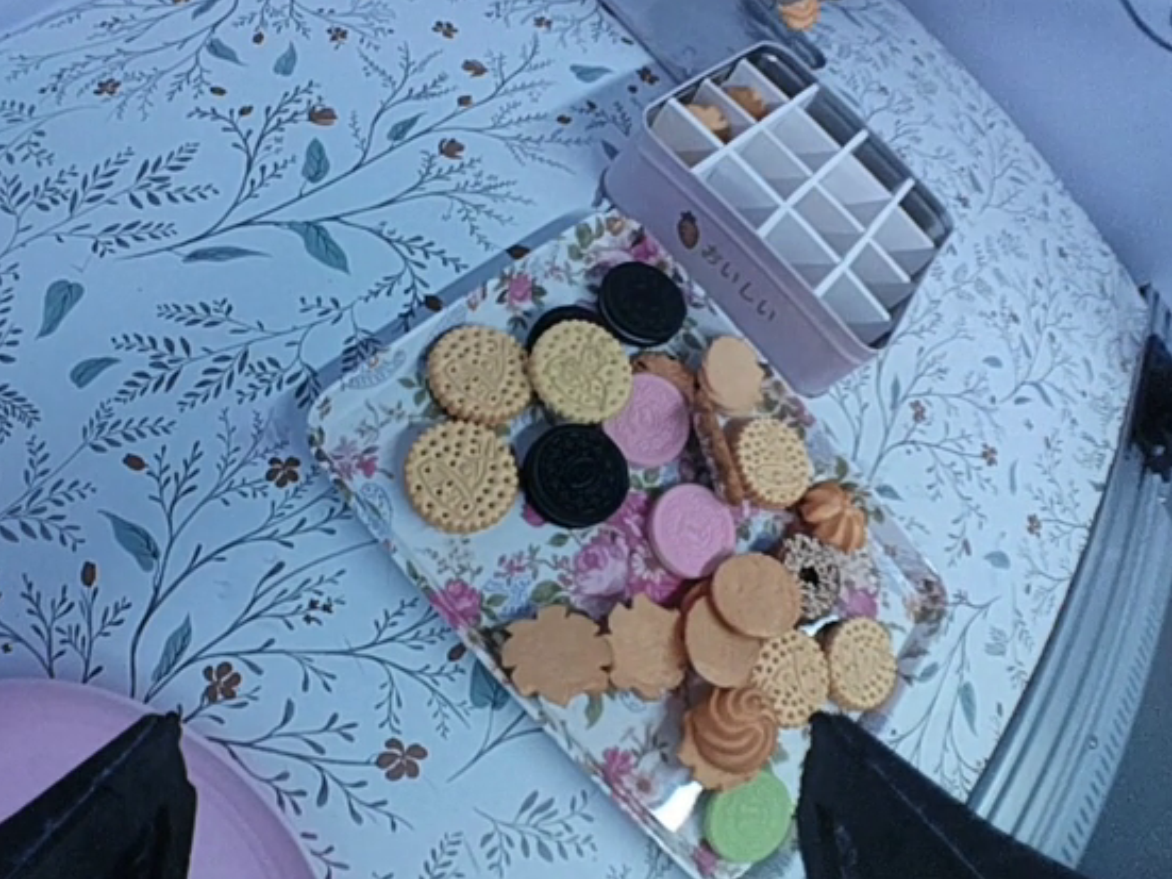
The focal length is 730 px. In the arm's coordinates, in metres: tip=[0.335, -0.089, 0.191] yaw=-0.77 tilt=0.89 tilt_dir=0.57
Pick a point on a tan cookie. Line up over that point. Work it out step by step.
Tan cookie: pixel (458, 469)
Spot straight below the gripper: (367, 721)
Error right in the image ~ 0.033 m
Error up in the image ~ 0.103 m
Image right, in the arm's axes = (cos(yaw), sin(yaw)) = (cos(-0.77), sin(-0.77)) = (0.718, -0.696)
Image up, in the arm's axes = (-sin(yaw), cos(yaw)) = (0.696, 0.718)
Move = error right * image right + error up * image up = 0.033 * (0.718, -0.696) + 0.103 * (0.696, 0.718) = (0.095, 0.051) m
New position = tip + move = (0.335, -0.089) + (0.095, 0.051) = (0.430, -0.038) m
Length of the move = sqrt(0.095**2 + 0.051**2) = 0.108 m
Already lined up (within 0.02 m)? 0.108 >= 0.02, so no
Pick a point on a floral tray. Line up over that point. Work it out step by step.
Floral tray: pixel (490, 577)
Spot straight below the gripper: (367, 721)
Error right in the image ~ 0.049 m
Error up in the image ~ 0.060 m
Image right, in the arm's axes = (cos(yaw), sin(yaw)) = (cos(-0.77), sin(-0.77)) = (0.718, -0.696)
Image up, in the arm's axes = (-sin(yaw), cos(yaw)) = (0.696, 0.718)
Move = error right * image right + error up * image up = 0.049 * (0.718, -0.696) + 0.060 * (0.696, 0.718) = (0.077, 0.009) m
New position = tip + move = (0.335, -0.089) + (0.077, 0.009) = (0.412, -0.080) m
Length of the move = sqrt(0.077**2 + 0.009**2) = 0.078 m
Already lined up (within 0.02 m)? 0.078 >= 0.02, so no
